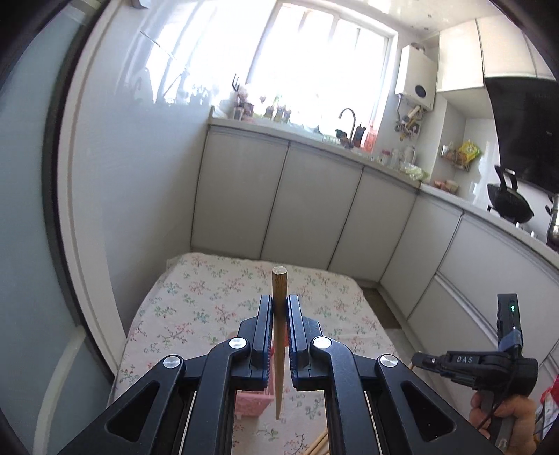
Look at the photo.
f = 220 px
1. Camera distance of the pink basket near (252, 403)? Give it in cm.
approx. 23.0 cm
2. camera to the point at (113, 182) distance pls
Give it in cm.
approx. 34.6 cm
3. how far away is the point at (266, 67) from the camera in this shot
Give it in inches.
approx. 50.3 in
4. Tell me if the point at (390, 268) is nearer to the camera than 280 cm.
yes
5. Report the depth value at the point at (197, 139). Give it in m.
approx. 0.813 m
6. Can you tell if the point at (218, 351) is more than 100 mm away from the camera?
no
